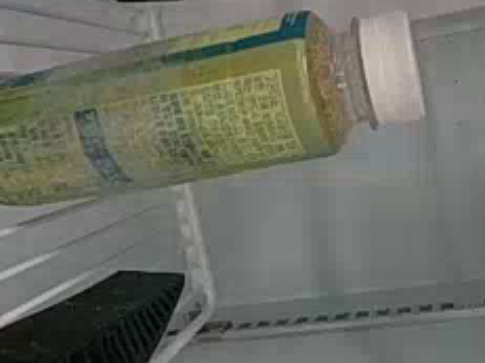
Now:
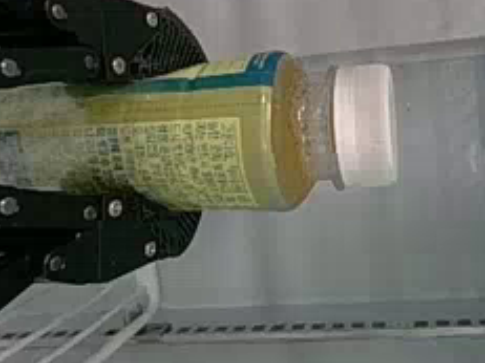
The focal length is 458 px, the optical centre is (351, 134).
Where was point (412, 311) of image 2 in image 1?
[479, 290]
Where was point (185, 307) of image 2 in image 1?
[243, 304]
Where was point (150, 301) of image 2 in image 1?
[207, 299]
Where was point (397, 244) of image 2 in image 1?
[456, 222]
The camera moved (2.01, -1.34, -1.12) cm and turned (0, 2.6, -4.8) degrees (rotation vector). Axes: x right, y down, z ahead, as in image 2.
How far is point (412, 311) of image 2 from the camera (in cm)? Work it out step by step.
Same point in image 1: (479, 290)
Lens distortion: small
Without the rotation = (479, 290) rotated by (0, -2.6, 4.8) degrees = (444, 297)
Shift in x = 444 - 412 = 32 px
Pixels from centre = 444 - 351 = 93 px
Depth = (focal length * move right - pixels from centre * move ahead) / shift = (458 * 2.01 - 93 * (-1.12)) / 32 = (920.58 - (-104.16)) / 32 = 1024.74 / 32 = 32.0 cm
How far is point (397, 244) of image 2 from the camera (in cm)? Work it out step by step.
Same point in image 1: (456, 222)
Lens distortion: small
Without the rotation = (456, 222) rotated by (0, -2.6, 4.8) degrees = (427, 229)
Shift in x = 427 - 397 = 30 px
Pixels from centre = 427 - 351 = 76 px
Depth = (focal length * move right - pixels from centre * move ahead) / shift = (458 * 2.01 - 76 * (-1.12)) / 30 = (920.58 - (-85.12)) / 30 = 1005.7 / 30 = 33.5 cm
